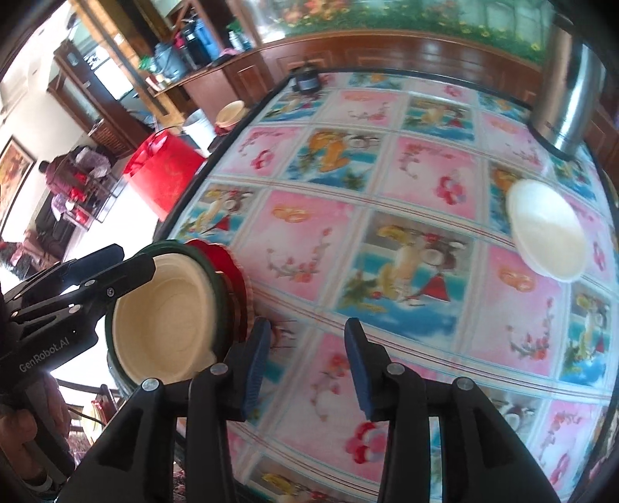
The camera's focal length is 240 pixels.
Input: Give me the depth of pixel x=249, y=385. Tell me briefly.
Output: Approximately 7.4 centimeters.
Input: Check which of pixel x=459, y=257 and pixel x=173, y=91 is farther from the camera. Tell me briefly.
Output: Looks like pixel x=173, y=91.
Input: I want to know how far pixel x=476, y=266 is from the camera. Answer in a sentence.
Output: The depth is 20.5 centimeters.
Input: Pixel x=218, y=333 is it farther from camera than pixel x=408, y=254? Reply YES or NO.
Output: NO
Input: Estimate the real-world distance between pixel x=173, y=91 and pixel x=476, y=266. Tell me briefly.
Output: roughly 222.6 centimeters
